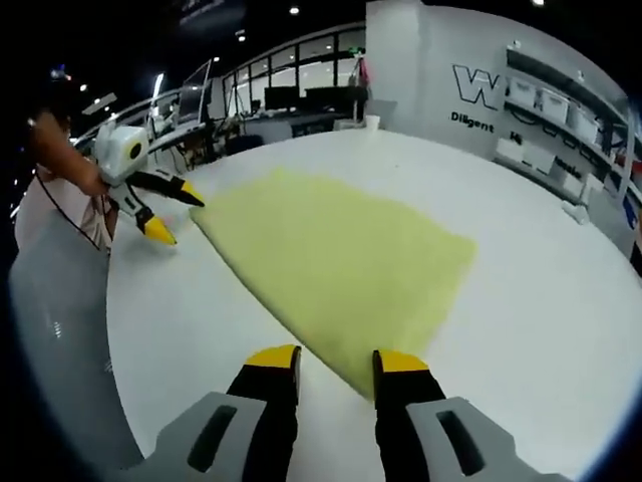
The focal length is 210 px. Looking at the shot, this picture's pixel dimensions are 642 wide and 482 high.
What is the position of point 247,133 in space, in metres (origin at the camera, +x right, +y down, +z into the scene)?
(-1.117, -1.530, 2.291)

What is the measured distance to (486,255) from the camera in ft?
0.70

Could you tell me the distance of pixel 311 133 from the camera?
208.0 cm

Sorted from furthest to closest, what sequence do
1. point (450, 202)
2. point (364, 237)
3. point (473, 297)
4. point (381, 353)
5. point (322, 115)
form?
point (322, 115), point (450, 202), point (364, 237), point (473, 297), point (381, 353)

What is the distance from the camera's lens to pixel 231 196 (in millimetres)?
326

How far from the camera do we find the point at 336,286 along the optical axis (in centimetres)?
18.1

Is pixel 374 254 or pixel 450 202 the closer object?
pixel 374 254

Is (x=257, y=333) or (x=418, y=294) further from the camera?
(x=418, y=294)

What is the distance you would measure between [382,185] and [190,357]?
36.4cm

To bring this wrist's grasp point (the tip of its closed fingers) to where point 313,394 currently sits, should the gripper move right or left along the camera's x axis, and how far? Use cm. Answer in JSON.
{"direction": "left", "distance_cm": 2.4}

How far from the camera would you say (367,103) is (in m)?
2.12

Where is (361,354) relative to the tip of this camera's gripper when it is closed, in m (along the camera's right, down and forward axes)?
(0.008, 0.016, 0.005)

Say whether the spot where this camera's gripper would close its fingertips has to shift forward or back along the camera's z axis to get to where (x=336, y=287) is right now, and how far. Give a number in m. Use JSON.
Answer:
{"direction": "forward", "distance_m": 0.052}

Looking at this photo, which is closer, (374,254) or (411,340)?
(411,340)

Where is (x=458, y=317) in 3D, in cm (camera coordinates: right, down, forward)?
(10.7, 5.7, 15.1)

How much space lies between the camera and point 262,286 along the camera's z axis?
180 millimetres

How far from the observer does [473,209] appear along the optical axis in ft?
1.00

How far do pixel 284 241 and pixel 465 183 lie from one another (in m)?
0.43

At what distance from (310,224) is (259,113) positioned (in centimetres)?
276.4

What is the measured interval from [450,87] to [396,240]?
104.13 inches

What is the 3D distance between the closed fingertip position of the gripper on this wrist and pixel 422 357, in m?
0.06

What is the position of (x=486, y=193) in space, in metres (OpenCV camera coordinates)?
(0.342, -0.129, 0.374)

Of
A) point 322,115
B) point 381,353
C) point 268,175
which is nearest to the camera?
point 381,353

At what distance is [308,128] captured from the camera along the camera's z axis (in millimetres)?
2022

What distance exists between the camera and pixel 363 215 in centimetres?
26.6

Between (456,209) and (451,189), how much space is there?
0.316ft

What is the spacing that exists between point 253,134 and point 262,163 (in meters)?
2.32
